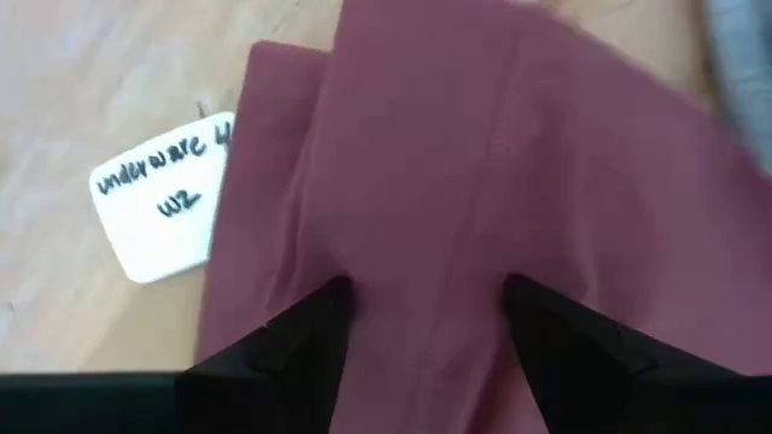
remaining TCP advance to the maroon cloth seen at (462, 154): 5 millimetres
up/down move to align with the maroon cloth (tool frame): up: 37 millimetres
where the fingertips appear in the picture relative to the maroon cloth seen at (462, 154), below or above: below
